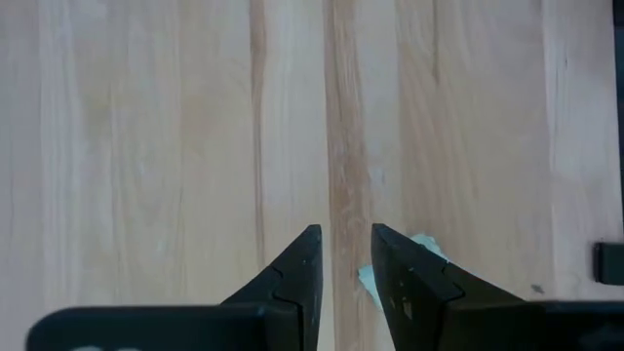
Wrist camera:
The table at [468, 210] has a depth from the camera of 19 centimetres.
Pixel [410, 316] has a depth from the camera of 7 centimetres.
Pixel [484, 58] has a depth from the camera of 20 centimetres.
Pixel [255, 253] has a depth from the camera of 20 centimetres.
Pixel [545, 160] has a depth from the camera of 19 centimetres.
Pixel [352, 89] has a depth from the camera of 20 centimetres.
